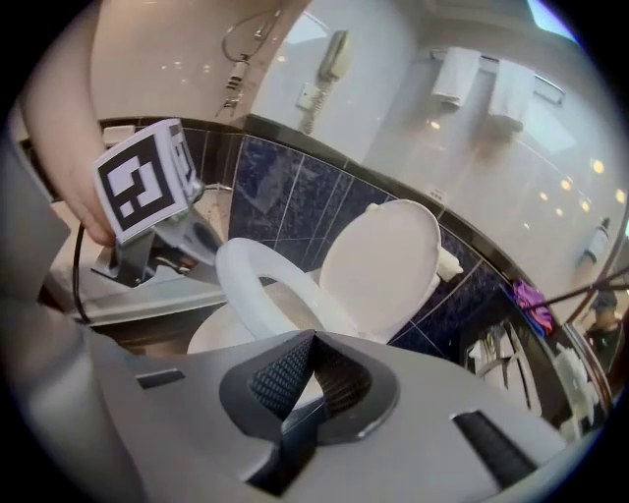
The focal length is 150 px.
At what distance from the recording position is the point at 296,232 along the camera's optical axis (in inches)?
29.95

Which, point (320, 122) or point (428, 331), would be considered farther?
point (428, 331)

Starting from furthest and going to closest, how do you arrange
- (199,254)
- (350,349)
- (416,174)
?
(416,174)
(199,254)
(350,349)

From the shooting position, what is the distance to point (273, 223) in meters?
0.642

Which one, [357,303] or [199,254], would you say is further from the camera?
[357,303]

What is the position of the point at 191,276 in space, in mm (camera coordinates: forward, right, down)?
(137, -138, 22)

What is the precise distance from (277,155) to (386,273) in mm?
540

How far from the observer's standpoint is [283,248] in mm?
780

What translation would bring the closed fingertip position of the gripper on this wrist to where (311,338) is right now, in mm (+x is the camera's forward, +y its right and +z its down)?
(-8, 4, 5)

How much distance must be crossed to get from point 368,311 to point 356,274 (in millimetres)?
132

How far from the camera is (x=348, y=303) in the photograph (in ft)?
1.677

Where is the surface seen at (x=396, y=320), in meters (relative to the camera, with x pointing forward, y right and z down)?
(0.398, 0.245, 0.194)

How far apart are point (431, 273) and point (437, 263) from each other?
0.031m

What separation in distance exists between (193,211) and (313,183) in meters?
0.553

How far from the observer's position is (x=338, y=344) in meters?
0.087

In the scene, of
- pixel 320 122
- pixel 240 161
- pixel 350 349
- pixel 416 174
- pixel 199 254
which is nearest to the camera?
pixel 350 349

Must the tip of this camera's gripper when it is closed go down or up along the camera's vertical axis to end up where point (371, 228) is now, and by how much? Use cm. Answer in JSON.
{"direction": "up", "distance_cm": 14.9}

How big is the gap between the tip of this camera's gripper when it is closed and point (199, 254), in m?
0.125

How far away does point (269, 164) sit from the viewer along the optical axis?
0.460 metres

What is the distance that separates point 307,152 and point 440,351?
1.006 m

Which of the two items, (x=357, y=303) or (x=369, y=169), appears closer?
(x=357, y=303)

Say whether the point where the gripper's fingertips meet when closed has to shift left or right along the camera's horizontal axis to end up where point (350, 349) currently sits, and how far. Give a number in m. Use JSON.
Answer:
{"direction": "right", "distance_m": 0.028}

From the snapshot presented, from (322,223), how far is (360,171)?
1.139ft

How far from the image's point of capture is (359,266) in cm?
50.1

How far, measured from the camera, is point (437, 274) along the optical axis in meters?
0.423

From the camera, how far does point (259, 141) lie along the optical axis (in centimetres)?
38.8

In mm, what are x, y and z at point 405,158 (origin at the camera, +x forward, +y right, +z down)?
(520, 390, -428)
